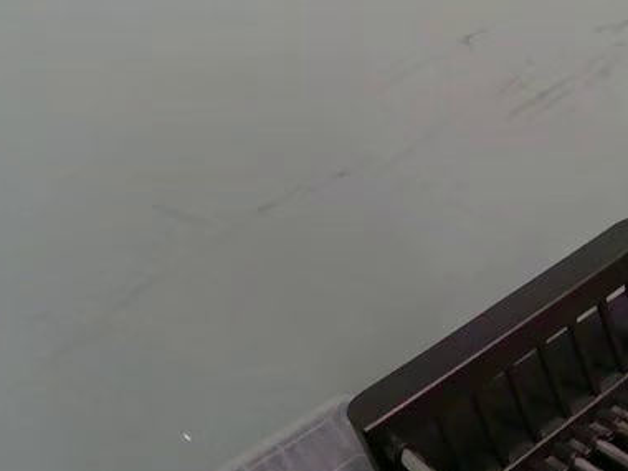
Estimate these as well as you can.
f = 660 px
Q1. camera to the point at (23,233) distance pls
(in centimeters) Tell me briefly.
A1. Along the camera's viewing axis, the point at (23,233) is 42.5 cm out.

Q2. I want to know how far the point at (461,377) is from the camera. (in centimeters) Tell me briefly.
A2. The depth of the point at (461,377) is 39.6 cm.

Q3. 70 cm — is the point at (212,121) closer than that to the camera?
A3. Yes

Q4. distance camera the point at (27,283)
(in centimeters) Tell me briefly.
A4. The camera sees the point at (27,283) at a depth of 43.6 cm.

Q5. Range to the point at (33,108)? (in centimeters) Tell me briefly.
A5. Along the camera's viewing axis, the point at (33,108) is 39.9 cm out.

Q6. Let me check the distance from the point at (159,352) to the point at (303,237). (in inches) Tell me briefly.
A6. Straight-line distance, the point at (159,352) to the point at (303,237): 5.0 in.

